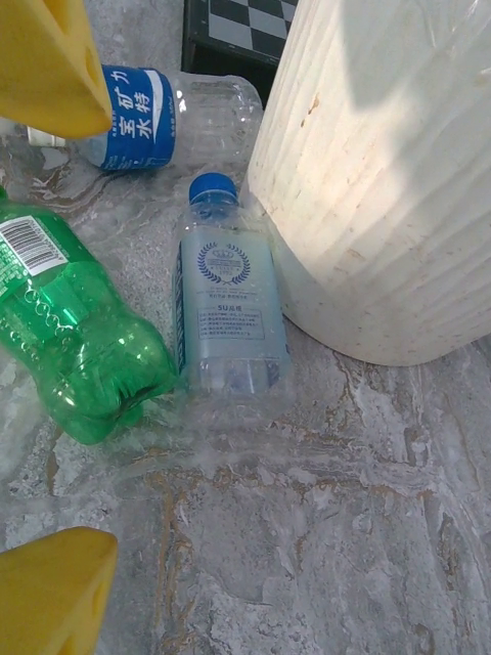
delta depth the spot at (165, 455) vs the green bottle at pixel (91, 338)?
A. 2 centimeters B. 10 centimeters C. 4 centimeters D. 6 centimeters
C. 4 centimeters
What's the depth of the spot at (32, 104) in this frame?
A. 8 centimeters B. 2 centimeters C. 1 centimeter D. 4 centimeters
A. 8 centimeters
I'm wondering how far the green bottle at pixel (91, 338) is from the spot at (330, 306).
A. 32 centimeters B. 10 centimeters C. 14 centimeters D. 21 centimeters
C. 14 centimeters
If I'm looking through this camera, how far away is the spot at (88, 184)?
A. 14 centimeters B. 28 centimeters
B. 28 centimeters
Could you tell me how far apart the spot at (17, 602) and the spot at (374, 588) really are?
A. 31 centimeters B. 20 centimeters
B. 20 centimeters
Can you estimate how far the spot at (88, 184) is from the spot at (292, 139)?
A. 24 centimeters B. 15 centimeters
B. 15 centimeters
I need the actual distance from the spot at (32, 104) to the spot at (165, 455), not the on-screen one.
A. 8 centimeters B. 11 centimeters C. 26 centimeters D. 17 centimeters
D. 17 centimeters
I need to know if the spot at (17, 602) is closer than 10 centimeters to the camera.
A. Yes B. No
A. Yes
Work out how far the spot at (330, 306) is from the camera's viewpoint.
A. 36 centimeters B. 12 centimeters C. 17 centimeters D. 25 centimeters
D. 25 centimeters
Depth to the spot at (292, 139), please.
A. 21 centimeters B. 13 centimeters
A. 21 centimeters
